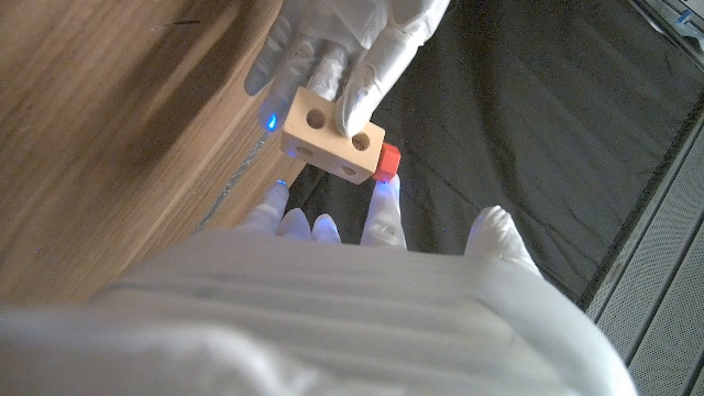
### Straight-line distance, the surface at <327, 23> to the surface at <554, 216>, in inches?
roughly 30.9in

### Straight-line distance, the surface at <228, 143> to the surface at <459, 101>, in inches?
roughly 24.6in

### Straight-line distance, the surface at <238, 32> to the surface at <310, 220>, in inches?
roughly 17.8in

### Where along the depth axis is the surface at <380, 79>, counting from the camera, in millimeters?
149mm or so.

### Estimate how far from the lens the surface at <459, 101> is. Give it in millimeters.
About 691mm.

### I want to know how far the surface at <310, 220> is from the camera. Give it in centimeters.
Close to 63.9cm.

